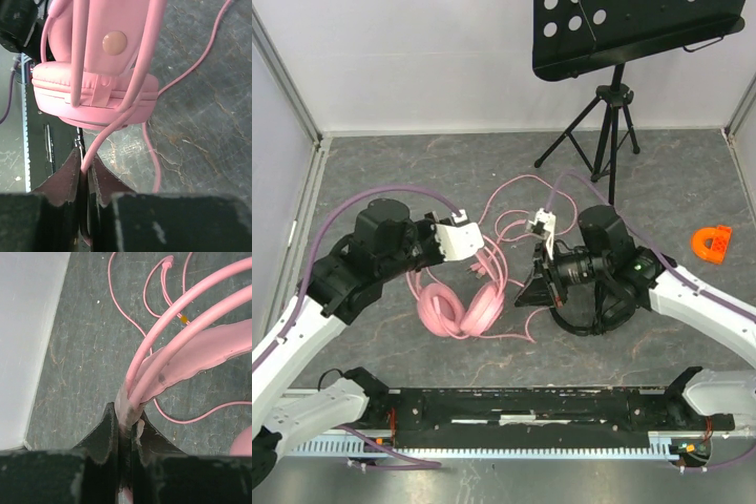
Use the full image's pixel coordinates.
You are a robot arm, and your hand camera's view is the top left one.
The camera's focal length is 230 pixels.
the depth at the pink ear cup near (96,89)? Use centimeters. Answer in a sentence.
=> The pink ear cup near (96,89) is at a depth of 13.5 cm.
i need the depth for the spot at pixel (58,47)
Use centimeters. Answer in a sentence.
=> The estimated depth of the spot at pixel (58,47) from the camera is 21.6 cm.
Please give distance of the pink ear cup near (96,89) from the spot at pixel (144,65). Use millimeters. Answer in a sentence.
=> The segment joining the pink ear cup near (96,89) and the spot at pixel (144,65) has a length of 41 mm.
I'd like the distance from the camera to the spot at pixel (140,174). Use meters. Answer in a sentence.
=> The camera sees the spot at pixel (140,174) at a depth of 0.323 m.
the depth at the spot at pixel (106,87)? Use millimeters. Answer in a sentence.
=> In this image, the depth of the spot at pixel (106,87) is roughly 135 mm.
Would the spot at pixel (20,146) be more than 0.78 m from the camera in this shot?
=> Nope.
